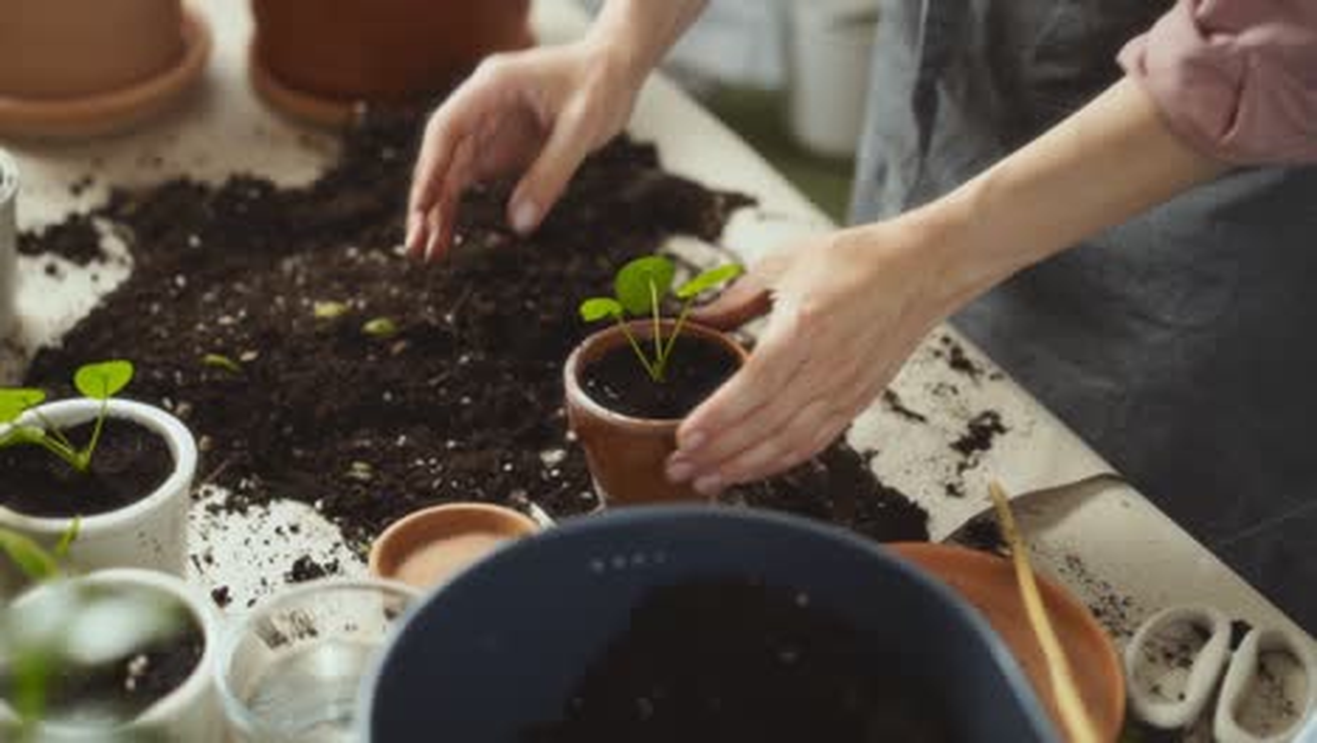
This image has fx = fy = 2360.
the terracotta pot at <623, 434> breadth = 0.10 meters
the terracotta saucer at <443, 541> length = 0.09 meters
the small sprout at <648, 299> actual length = 0.09 meters
